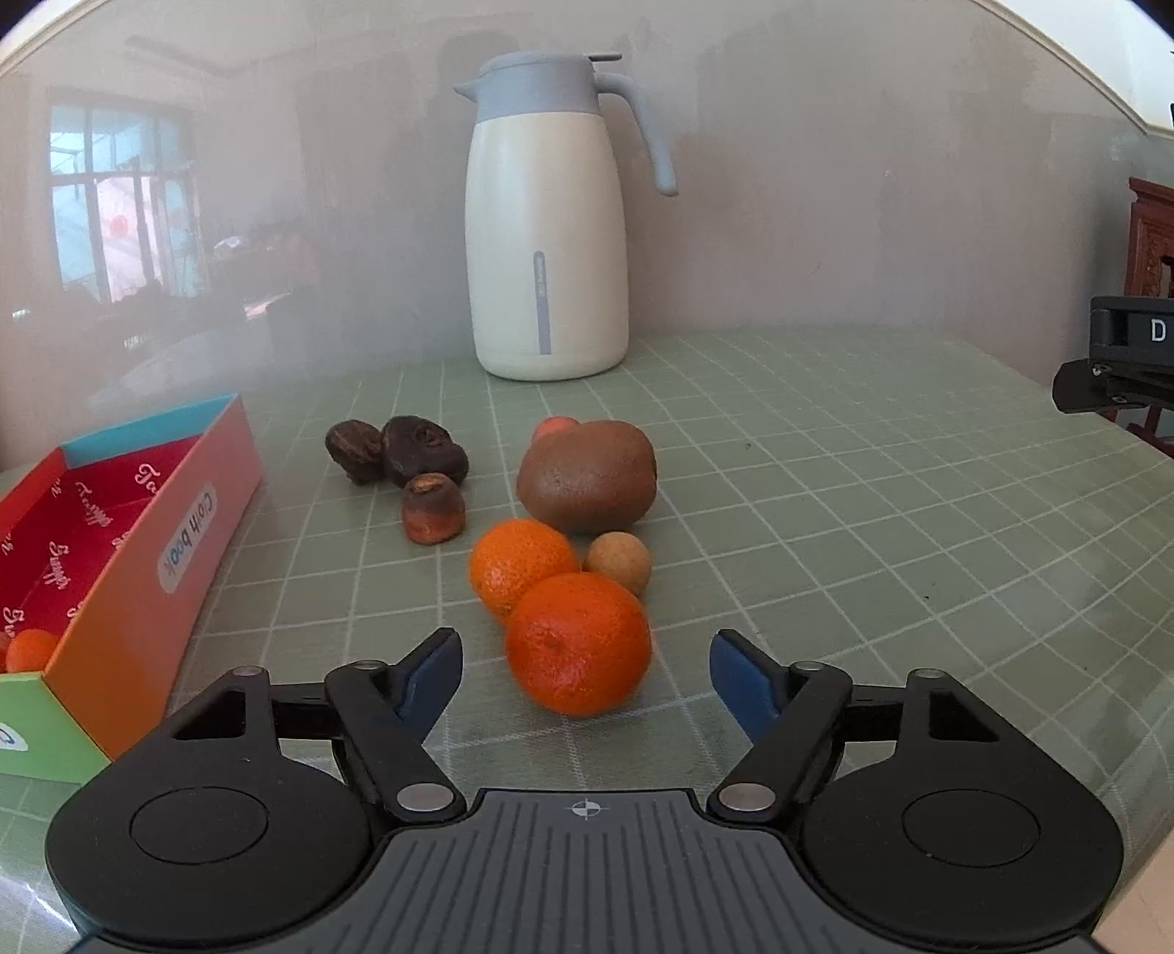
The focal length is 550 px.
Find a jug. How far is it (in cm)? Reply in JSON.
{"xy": [544, 207], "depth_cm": 35.0}
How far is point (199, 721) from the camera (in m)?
0.071
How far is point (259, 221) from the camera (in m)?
0.402
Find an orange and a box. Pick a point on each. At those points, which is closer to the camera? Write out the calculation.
Orange: at (577, 634), depth ≈ 14.5 cm
Box: at (161, 531), depth ≈ 17.4 cm
Comparison: 14.5 < 17.4
Closer: orange
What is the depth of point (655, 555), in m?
0.229
